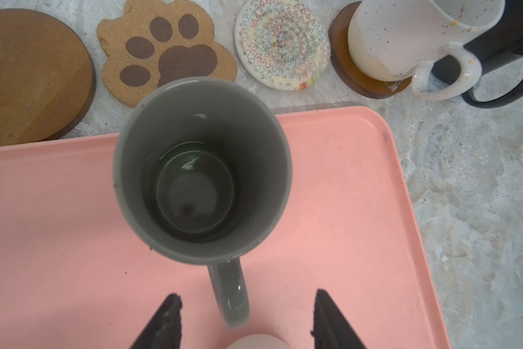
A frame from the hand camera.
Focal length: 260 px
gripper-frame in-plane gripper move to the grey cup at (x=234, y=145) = 0.3 cm to the left, 2.0 cm up
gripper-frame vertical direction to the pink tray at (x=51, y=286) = down
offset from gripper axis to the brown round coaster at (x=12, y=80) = 17.7 cm to the left, 4.7 cm up
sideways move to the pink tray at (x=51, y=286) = 13.8 cm to the left
